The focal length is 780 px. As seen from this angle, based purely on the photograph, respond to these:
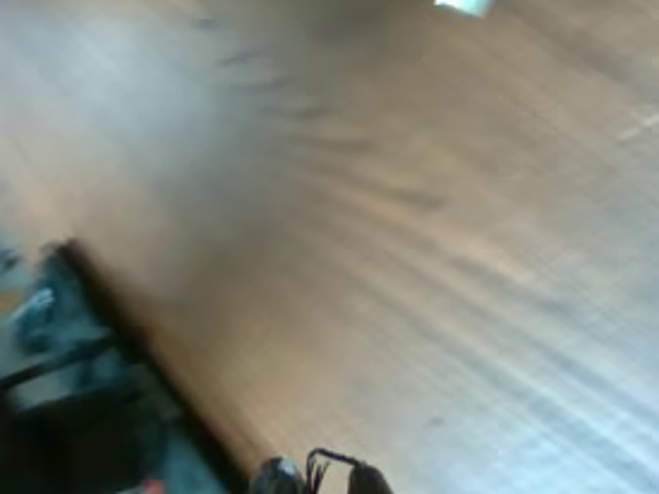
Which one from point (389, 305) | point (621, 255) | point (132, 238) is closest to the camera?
point (621, 255)

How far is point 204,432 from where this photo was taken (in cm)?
46.3

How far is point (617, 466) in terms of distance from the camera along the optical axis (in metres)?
0.305

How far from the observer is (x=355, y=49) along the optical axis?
0.371 metres

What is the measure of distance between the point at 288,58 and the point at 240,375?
0.592 ft

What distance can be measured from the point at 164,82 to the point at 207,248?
0.106 meters

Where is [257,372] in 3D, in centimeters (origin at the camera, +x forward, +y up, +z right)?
(44.0, -7.0, -4.0)

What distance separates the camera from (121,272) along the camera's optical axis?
52.3cm

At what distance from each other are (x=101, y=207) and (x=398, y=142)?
0.255 m

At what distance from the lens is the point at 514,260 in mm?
325

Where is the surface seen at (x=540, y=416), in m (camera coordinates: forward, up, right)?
(0.325, -0.070, 0.088)

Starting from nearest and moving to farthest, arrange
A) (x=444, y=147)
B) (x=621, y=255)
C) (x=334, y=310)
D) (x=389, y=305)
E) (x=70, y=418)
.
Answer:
(x=621, y=255) < (x=444, y=147) < (x=389, y=305) < (x=334, y=310) < (x=70, y=418)

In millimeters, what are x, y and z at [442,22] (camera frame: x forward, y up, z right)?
(337, 99, 50)

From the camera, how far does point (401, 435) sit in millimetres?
375

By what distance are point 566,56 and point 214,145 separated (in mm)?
217

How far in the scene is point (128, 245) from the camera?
1.685 feet

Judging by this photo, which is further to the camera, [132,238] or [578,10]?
[132,238]

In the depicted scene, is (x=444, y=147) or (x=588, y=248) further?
(x=444, y=147)

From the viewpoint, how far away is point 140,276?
1.667ft

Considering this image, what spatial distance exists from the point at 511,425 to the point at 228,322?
7.22 inches

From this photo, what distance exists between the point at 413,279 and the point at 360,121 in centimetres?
8.0

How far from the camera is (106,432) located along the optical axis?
441mm

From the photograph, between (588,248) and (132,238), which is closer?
(588,248)
